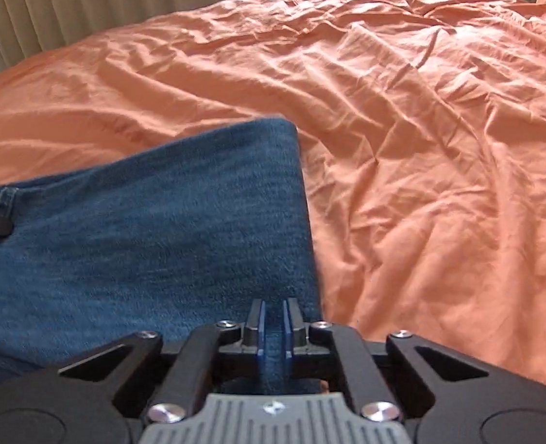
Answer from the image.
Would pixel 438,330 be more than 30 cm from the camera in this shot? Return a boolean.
False
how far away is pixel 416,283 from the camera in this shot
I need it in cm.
18.1
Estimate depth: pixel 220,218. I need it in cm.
21.2
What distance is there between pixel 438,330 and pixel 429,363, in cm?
9.6
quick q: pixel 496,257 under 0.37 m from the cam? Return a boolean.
True
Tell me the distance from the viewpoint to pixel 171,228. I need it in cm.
21.1
